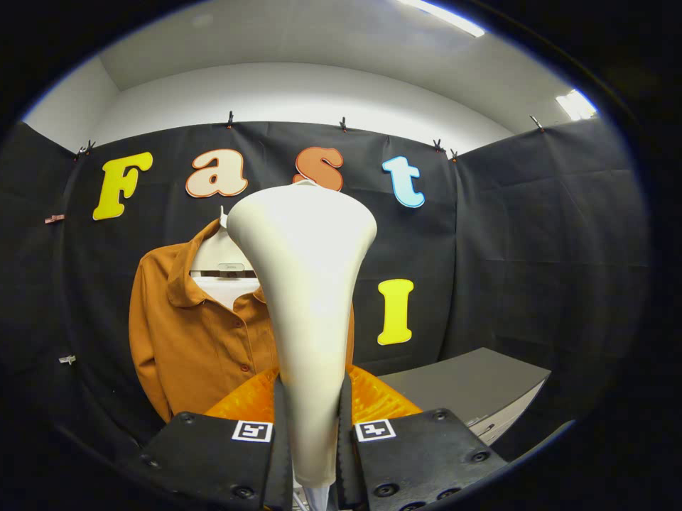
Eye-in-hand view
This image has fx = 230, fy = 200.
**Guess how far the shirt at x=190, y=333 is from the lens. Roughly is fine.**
32 centimetres.

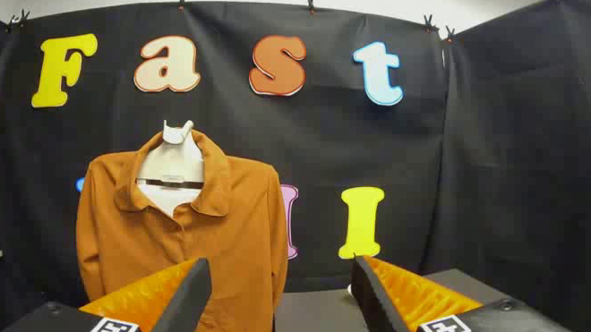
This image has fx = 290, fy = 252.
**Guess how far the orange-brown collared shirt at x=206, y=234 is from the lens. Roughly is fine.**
52 centimetres.

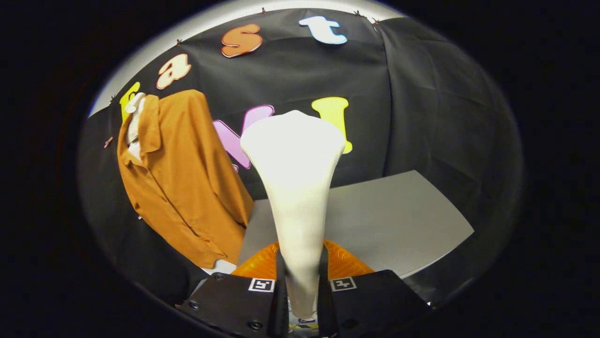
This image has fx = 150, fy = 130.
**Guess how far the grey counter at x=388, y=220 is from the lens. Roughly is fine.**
29 centimetres.

